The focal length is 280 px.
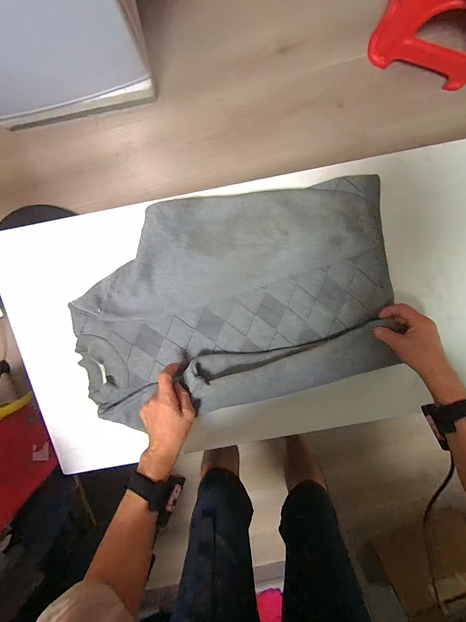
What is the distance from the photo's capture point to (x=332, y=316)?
1.683 ft

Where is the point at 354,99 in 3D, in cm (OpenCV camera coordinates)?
(36.6, -63.7, 84.0)

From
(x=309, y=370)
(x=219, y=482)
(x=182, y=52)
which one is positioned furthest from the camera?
(x=182, y=52)

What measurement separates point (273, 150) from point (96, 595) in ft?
3.597

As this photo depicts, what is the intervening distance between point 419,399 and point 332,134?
0.823 metres

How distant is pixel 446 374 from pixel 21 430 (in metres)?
0.871

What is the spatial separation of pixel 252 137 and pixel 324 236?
0.631 m

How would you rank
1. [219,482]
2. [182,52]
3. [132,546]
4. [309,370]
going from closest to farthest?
1. [132,546]
2. [309,370]
3. [219,482]
4. [182,52]

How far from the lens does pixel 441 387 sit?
1.369 ft

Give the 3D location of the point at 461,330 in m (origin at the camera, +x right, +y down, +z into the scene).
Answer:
(0.437, 0.037, 0.534)

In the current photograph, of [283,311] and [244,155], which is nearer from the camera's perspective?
[283,311]

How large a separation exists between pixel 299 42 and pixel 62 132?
74.5 centimetres

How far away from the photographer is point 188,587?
47.8 cm

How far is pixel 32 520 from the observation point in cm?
61.3

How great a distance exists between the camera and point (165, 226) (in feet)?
1.488

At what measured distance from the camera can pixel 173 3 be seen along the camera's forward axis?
0.768 metres

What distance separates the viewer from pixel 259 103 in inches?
34.31

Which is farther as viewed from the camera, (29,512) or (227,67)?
(227,67)

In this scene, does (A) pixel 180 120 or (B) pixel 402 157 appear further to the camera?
(A) pixel 180 120

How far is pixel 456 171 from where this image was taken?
1.575 ft

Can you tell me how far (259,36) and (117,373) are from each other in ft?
3.297

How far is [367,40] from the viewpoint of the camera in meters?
0.793

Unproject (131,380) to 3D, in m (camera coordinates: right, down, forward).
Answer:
(-0.194, 0.133, 0.531)
